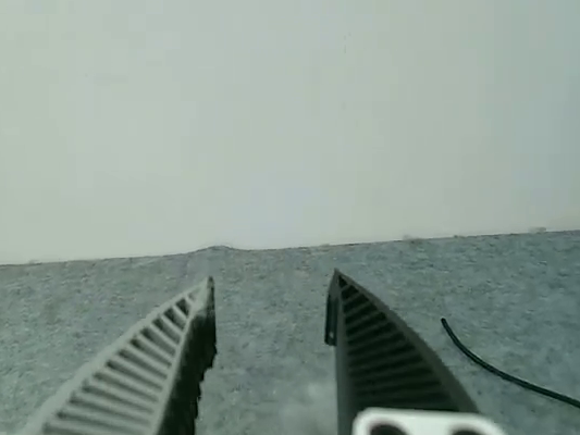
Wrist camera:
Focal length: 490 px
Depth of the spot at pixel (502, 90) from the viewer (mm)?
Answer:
approx. 427 millimetres
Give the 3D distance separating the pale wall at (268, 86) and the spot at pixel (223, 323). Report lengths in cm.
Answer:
approx. 20.4 centimetres
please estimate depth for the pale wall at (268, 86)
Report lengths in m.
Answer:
approx. 0.425 metres
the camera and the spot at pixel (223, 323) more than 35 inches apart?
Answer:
no
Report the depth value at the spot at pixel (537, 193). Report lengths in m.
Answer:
approx. 0.465 metres
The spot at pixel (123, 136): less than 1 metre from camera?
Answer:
yes
